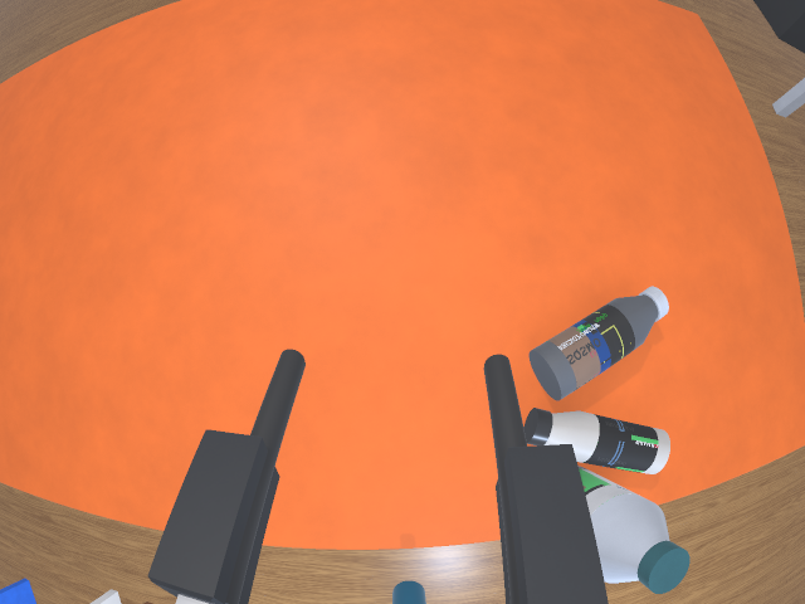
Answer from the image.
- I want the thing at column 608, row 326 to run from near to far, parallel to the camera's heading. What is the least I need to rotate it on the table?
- 62 deg
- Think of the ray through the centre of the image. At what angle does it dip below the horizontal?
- 81 deg
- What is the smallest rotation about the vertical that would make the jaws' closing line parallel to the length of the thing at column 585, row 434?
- 15 deg
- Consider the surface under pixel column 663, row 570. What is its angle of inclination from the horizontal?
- 0 deg
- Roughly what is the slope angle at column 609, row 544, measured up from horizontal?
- 60 deg
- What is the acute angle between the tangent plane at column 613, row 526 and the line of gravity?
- 30 deg
